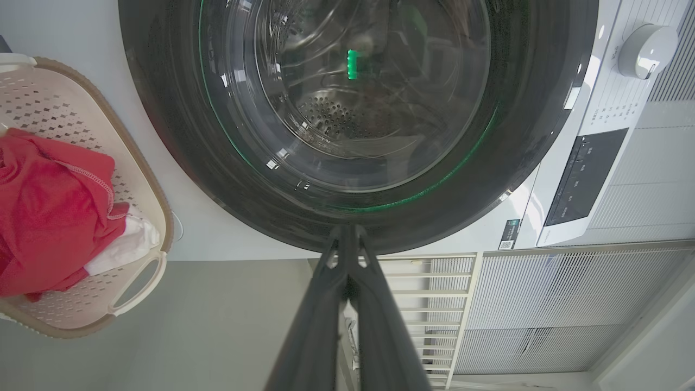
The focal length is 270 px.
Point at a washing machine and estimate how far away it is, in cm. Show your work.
Location: (421, 120)
Endpoints: (155, 129), (631, 129)
Size in the image = 631 - 155 = 476 px
Actual size: about 61.5 cm
Depth = focal length * actual size / size in the image = 270 * 61.5 / 476 = 34.9 cm
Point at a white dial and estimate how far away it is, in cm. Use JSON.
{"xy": [638, 53], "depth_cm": 27.7}
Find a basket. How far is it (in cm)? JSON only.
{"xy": [54, 103], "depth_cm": 32.3}
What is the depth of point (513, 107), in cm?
29.5
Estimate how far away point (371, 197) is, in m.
0.38
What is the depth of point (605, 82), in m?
0.30
